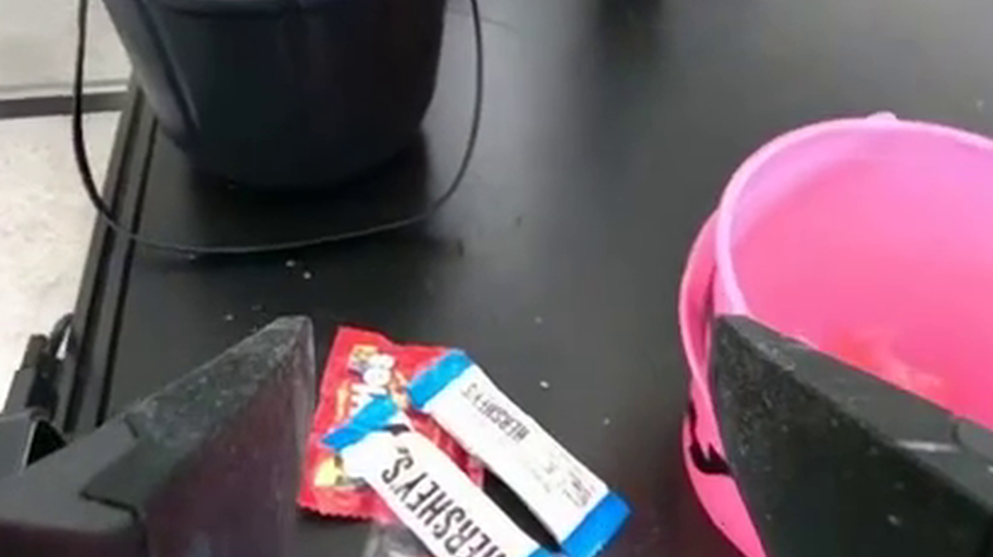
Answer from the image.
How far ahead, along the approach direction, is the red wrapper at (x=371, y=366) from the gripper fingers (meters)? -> 0.189 m
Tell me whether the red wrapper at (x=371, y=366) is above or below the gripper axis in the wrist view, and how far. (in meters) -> Down by 0.116 m
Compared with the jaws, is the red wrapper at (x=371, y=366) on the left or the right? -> Left
